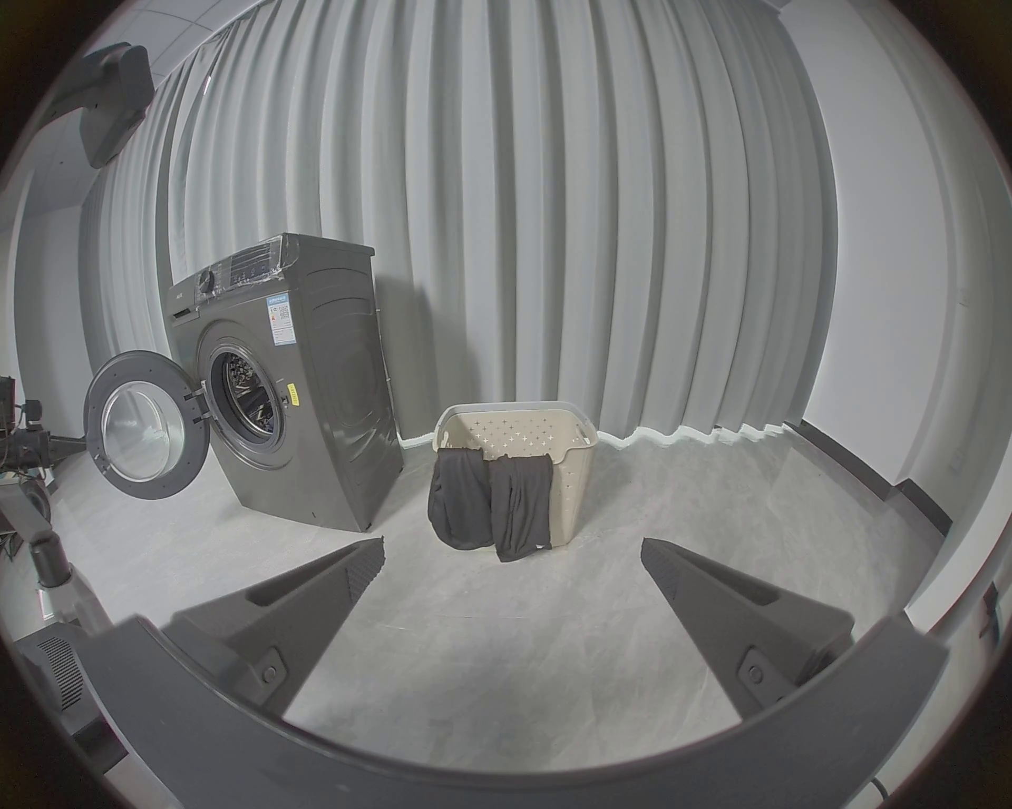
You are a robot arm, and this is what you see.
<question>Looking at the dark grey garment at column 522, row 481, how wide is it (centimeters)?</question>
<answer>Close to 12.6 cm.</answer>
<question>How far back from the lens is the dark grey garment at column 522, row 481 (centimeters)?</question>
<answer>It's 56.4 cm away.</answer>
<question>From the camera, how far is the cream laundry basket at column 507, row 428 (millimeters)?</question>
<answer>Around 821 mm.</answer>
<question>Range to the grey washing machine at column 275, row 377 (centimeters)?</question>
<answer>Approximately 54.0 cm.</answer>
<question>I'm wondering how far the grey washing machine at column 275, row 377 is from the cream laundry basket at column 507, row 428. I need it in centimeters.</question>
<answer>Somewhere around 64.5 cm.</answer>
